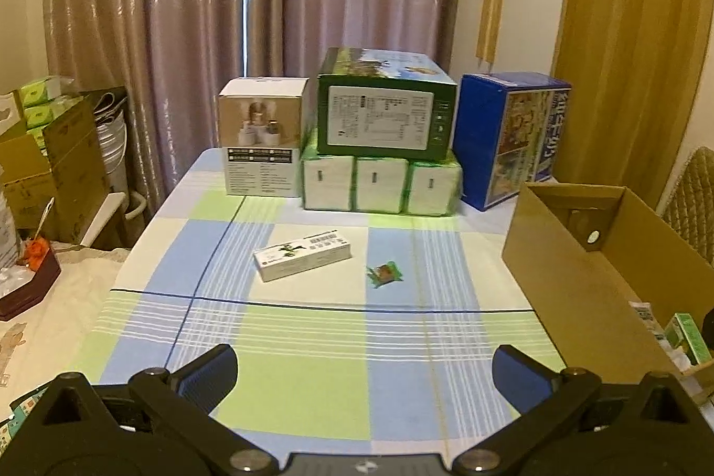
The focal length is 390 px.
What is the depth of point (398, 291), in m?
0.503
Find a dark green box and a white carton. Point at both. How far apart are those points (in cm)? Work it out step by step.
Dark green box: at (383, 103), depth ≈ 53.9 cm
White carton: at (310, 252), depth ≈ 51.2 cm
Offset in the image plane ≈ 23.7 cm
Depth offset = 53.9 - 51.2 = 2.7 cm
Distance = √(offset in the image plane² + depth offset²) = √(23.7² + 2.7²) = 23.9 cm
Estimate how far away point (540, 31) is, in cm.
74.4
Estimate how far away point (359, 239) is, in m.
0.588
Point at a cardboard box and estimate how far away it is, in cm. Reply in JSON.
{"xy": [578, 247], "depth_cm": 38.1}
